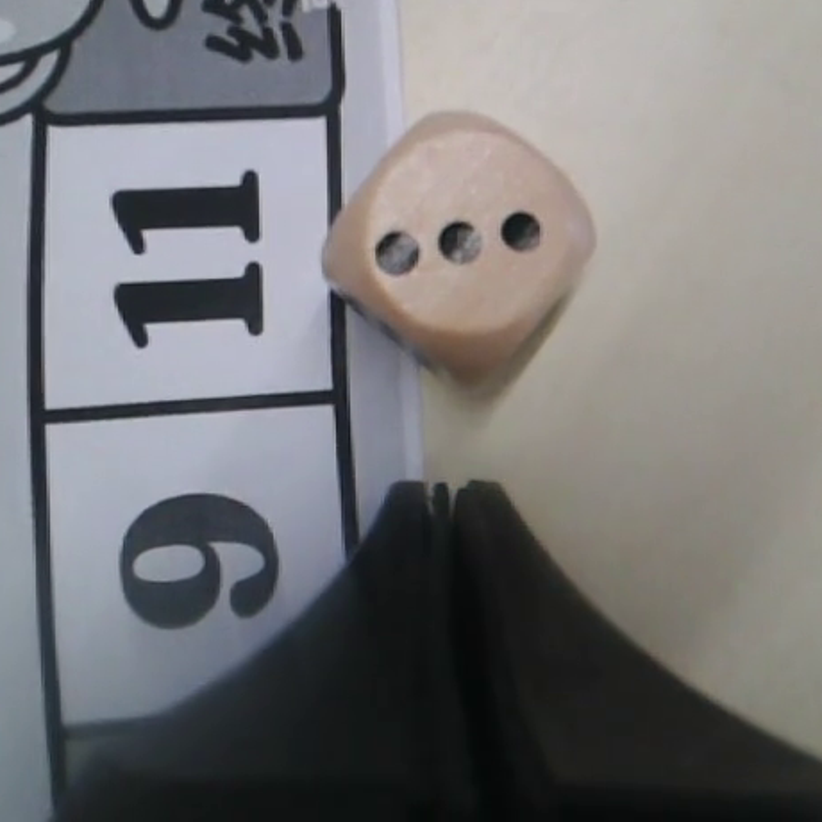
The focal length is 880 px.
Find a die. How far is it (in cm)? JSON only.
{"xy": [460, 245], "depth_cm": 10.9}
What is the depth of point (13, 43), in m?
0.137
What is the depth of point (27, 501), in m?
0.131
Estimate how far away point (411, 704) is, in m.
0.064
